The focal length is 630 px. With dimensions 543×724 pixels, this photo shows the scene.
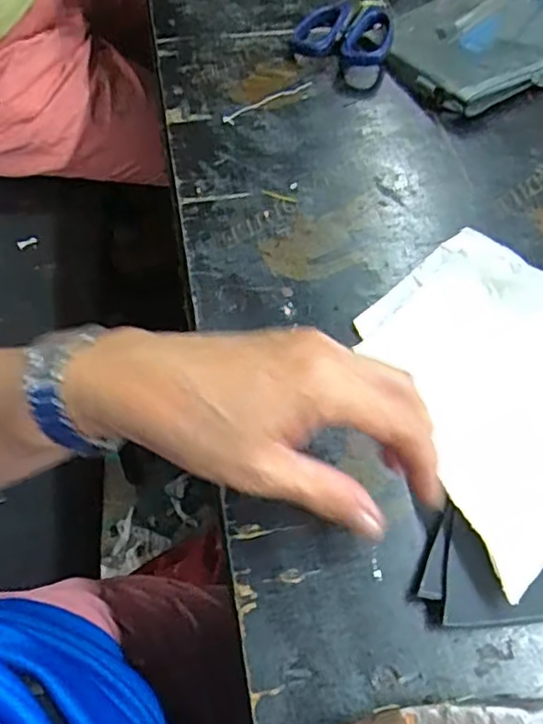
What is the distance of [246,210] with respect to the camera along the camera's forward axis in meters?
0.44

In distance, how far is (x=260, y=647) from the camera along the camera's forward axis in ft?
1.02

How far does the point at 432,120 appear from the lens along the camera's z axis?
48.6cm

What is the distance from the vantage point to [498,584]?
31.1cm

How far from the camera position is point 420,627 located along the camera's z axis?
32.0 centimetres

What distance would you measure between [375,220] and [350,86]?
0.427 feet

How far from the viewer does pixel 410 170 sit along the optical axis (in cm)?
46.2

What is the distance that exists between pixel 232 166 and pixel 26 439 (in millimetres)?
260

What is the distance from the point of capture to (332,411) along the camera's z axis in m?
0.25

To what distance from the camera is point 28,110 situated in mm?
651

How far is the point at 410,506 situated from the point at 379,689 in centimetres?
9.3

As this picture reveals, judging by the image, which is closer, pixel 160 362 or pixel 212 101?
pixel 160 362

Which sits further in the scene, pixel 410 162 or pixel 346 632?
pixel 410 162

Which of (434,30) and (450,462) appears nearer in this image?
(450,462)

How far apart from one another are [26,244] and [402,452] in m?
0.57

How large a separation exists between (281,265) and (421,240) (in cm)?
10.0

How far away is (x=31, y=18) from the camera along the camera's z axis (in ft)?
2.12

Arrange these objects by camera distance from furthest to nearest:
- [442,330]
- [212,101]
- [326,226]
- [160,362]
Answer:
[212,101], [326,226], [442,330], [160,362]

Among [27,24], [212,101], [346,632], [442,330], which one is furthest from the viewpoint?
[27,24]

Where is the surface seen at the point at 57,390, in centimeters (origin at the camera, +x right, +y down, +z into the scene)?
(-9.0, 1.2, 26.6)

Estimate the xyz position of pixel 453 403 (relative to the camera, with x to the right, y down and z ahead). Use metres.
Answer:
(0.106, 0.024, 0.366)

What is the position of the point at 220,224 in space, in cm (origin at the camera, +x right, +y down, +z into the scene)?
(-3.5, -9.4, 43.1)

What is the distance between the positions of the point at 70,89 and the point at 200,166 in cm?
27.6
